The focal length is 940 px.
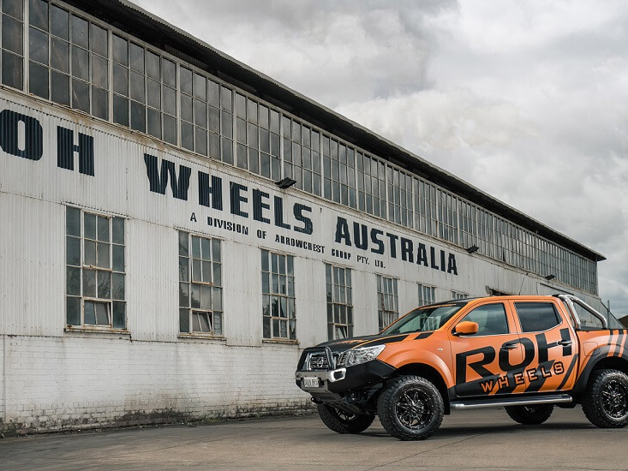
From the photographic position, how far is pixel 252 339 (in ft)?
71.2

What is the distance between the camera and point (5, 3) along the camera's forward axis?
51.7 feet

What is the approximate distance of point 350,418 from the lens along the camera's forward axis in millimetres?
13478

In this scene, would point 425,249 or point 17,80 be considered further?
point 425,249

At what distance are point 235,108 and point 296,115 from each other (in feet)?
11.8

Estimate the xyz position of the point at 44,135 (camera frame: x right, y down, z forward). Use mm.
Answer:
(-4677, -1739, 16142)

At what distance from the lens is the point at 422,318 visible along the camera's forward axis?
13.5 m

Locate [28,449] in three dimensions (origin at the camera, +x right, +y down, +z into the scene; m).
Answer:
(-3.73, 2.80, 12.11)

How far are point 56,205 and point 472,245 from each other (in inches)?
998

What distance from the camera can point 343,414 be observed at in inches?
534

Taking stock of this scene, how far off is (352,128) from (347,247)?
3.79 metres

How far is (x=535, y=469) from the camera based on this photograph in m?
8.77

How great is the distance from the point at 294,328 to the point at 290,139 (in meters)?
5.19

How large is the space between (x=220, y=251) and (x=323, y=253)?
5156 mm

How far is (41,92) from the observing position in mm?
16322

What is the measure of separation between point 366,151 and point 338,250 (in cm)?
501

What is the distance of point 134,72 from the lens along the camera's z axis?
62.2 ft

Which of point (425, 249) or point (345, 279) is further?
point (425, 249)

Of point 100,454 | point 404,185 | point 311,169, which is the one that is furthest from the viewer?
point 404,185

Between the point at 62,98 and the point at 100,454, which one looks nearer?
the point at 100,454

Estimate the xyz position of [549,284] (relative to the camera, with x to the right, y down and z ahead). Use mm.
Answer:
(12007, 2520, 49346)

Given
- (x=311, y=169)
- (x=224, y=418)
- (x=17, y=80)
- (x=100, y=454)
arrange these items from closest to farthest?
(x=100, y=454) → (x=17, y=80) → (x=224, y=418) → (x=311, y=169)

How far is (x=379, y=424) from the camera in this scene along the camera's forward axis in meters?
15.9
